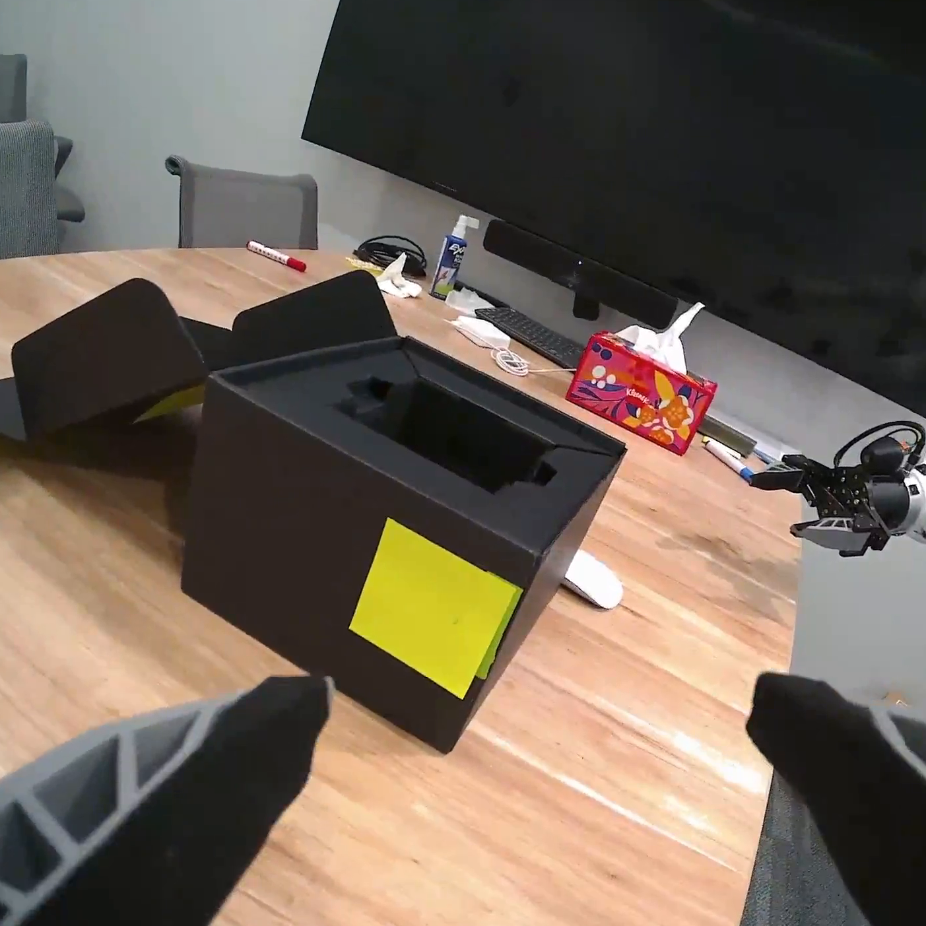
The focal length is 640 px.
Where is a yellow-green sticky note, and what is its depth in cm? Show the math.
Position in the image: (437, 612)
Edges: (367, 577), (497, 646)
Span in the image = √((497 - 367)² + (646 - 577)²) = 147 px
Real span ≈ 8.0 cm
Depth = focal length × real span / span in the image = 640 × 8.0 / 147 = 34.8 cm
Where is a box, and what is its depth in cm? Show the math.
Position in the image: (661, 402)
Edges: (578, 362), (701, 421)
Span in the image = √((701 - 578)² + (421 - 362)²) = 136 px
Real span ≈ 23.0 cm
Depth = focal length × real span / span in the image = 640 × 23.0 / 136 = 108.2 cm
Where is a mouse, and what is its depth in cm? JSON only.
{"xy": [590, 580], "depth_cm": 59.1}
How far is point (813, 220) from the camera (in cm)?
121.7
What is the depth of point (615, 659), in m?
0.527
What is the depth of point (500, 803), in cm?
36.5
